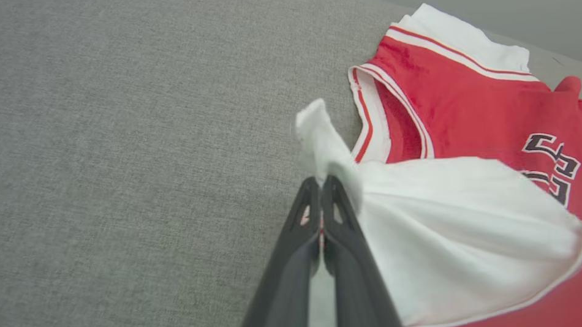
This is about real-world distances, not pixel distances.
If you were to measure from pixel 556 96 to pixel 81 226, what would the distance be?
37.4 cm

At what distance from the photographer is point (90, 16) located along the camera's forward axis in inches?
9.75

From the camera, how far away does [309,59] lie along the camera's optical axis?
9.94 inches

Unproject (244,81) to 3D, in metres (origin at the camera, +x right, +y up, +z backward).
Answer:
(-0.035, 0.062, -0.229)

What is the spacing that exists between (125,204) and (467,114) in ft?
0.855

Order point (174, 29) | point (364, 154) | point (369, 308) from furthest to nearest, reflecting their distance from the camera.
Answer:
point (174, 29), point (364, 154), point (369, 308)

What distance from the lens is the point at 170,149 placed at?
0.192m

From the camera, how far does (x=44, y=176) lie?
17.4cm

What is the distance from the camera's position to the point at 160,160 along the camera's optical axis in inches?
7.37

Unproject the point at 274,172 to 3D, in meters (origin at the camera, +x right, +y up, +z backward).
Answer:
(-0.010, -0.006, -0.193)

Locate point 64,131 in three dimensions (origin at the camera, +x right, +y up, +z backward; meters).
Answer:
(-0.140, 0.020, -0.189)

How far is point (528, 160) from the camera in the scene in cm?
21.8

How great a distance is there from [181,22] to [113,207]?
16.8 centimetres

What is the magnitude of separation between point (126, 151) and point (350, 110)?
0.155 meters

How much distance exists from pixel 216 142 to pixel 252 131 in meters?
0.025

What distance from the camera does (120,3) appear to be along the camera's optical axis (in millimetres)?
261

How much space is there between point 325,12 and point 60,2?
23.2cm

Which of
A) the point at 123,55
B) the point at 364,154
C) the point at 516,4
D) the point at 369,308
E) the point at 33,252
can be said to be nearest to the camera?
the point at 369,308

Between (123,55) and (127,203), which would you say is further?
(123,55)

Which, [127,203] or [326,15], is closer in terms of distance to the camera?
[127,203]

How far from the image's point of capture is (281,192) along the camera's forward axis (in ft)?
0.614

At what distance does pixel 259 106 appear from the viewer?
21.8 cm

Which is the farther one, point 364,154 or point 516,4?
point 516,4
